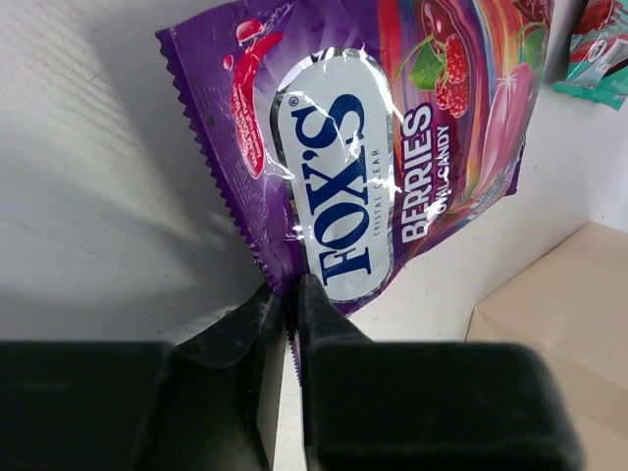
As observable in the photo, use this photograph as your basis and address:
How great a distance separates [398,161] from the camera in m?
0.13

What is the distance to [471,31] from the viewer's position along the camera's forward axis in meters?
0.12

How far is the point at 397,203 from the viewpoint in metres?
0.14

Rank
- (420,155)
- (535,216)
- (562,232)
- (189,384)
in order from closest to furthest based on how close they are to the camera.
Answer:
(189,384), (420,155), (535,216), (562,232)

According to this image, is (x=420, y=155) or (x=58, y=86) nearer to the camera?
(x=58, y=86)

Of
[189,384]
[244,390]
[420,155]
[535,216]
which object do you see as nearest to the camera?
[189,384]

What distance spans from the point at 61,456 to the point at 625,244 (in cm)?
49.8

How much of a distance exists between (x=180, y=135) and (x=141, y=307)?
0.05 meters

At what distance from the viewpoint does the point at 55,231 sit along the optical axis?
9.5 centimetres

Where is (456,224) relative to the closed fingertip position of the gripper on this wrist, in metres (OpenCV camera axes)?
(0.070, -0.023, 0.015)

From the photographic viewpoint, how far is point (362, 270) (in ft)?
0.47

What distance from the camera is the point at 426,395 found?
0.103 feet

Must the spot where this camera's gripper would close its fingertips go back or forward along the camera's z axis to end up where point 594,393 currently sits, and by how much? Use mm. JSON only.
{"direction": "forward", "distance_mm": 112}

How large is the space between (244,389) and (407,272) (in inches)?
6.17

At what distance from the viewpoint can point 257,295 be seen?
0.12 meters

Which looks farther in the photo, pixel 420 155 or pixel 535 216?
pixel 535 216

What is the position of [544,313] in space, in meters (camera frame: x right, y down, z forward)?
(0.183, 0.057, 0.294)

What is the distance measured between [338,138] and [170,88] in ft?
0.16

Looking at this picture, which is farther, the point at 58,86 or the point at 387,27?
the point at 387,27

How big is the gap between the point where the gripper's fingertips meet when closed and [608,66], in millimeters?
241

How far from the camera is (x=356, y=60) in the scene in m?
0.10

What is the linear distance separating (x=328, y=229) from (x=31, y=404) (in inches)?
3.98

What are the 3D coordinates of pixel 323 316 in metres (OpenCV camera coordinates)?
(0.004, 0.020, 0.098)

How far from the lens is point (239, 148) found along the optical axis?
10.1cm

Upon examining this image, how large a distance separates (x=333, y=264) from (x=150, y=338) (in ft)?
0.21

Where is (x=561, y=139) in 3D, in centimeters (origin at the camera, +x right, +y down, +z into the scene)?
(19.5, -7.6, 29.1)

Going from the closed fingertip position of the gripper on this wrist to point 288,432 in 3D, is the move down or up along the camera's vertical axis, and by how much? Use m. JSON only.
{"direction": "down", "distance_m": 0.083}
